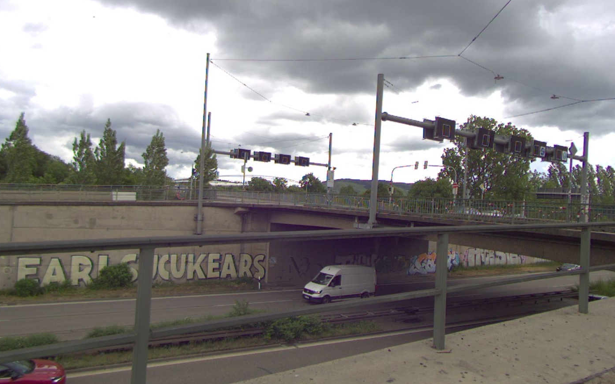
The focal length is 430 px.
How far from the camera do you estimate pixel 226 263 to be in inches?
1425

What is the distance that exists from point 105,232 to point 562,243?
1104 inches

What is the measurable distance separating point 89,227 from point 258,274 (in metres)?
13.4

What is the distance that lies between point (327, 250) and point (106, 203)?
67.9 ft

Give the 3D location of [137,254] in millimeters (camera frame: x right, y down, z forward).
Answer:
(-12985, 4602, 32077)

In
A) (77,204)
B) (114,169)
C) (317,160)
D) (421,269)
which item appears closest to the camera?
(77,204)

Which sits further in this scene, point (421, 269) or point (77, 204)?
point (421, 269)

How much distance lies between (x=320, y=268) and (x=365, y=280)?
947 centimetres

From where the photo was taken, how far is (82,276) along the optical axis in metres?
29.9

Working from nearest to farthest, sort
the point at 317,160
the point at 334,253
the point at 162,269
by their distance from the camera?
the point at 162,269 → the point at 334,253 → the point at 317,160

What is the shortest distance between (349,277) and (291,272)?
876 cm

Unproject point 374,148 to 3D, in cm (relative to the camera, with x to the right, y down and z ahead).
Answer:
(380, -238, 2545)

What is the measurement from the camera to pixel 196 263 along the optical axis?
3474 centimetres

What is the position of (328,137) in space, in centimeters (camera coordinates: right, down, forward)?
(309, -781, 6463)

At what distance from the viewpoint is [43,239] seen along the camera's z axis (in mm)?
28519

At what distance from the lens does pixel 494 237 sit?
2119 centimetres

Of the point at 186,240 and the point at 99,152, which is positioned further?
the point at 99,152

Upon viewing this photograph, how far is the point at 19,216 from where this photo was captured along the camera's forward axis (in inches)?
1091

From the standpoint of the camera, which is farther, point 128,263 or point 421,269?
point 421,269

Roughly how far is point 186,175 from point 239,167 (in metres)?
12.6

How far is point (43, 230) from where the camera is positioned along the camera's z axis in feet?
93.6

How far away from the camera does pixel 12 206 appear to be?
27.5 meters

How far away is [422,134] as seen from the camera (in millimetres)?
28749
